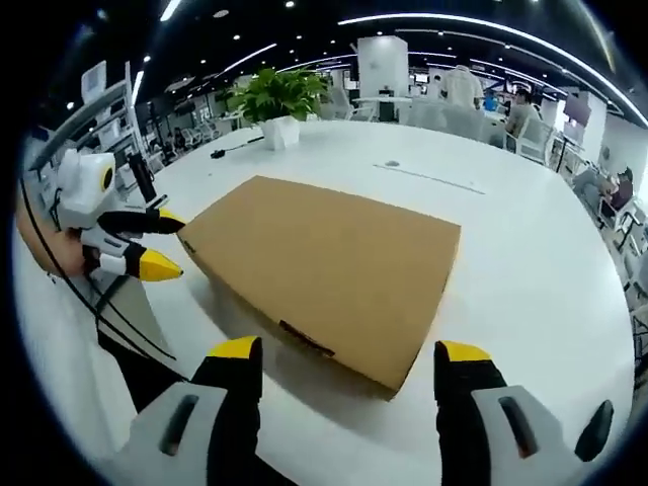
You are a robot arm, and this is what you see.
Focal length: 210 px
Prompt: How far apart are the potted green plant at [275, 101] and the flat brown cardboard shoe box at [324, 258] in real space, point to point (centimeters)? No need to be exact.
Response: 69 cm

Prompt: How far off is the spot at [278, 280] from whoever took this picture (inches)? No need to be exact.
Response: 6 in

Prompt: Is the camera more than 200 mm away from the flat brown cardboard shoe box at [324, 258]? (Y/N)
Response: N

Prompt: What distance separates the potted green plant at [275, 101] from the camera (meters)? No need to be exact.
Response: 0.58 m

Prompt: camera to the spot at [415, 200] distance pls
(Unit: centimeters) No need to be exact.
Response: 38 cm

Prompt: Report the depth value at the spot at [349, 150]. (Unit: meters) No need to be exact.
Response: 0.64 m

